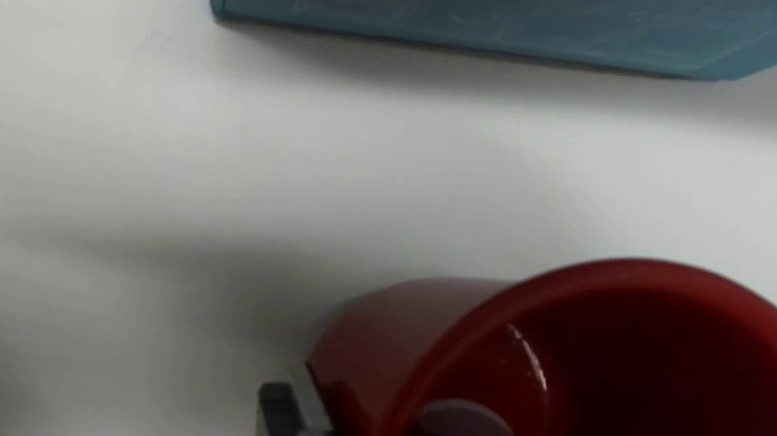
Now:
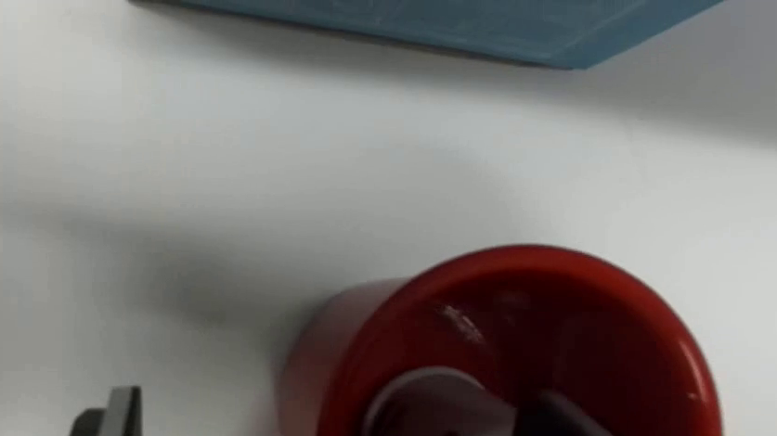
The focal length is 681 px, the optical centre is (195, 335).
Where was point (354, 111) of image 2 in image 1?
[467, 134]
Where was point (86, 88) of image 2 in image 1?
[173, 118]
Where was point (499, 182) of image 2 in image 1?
[634, 208]
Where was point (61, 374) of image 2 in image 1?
[147, 426]
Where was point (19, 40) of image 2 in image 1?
[102, 69]
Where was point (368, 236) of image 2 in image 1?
[484, 271]
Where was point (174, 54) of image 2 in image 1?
[269, 78]
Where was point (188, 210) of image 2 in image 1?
[284, 246]
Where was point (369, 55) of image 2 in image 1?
[485, 72]
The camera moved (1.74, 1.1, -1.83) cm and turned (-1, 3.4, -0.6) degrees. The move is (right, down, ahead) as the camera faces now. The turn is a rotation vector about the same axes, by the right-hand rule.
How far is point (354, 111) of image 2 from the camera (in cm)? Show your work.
In image 1: (467, 134)
Lens distortion: small
Corrected for the turn = (467, 134) rotated by (1, -3.4, 0.6) degrees = (425, 128)
Disparity in x = 425 - 354 = 71 px
Pixels from centre = 425 - 195 = 230 px
Depth = (focal length * move right - pixels from centre * move ahead) / disparity = (681 * 1.74 - 230 * (-1.83)) / 71 = (1184.94 - (-420.9)) / 71 = 1605.84 / 71 = 22.6 cm
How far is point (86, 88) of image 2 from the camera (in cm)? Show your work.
In image 1: (173, 118)
Lens distortion: small
Corrected for the turn = (173, 118) rotated by (1, -3.4, 0.6) degrees = (135, 104)
Disparity in x = 135 - 86 = 49 px
Pixels from centre = 135 - 195 = -60 px
Depth = (focal length * move right - pixels from centre * move ahead) / disparity = (681 * 1.74 - (-60) * (-1.83)) / 49 = (1184.94 - 109.8) / 49 = 1075.14 / 49 = 21.9 cm
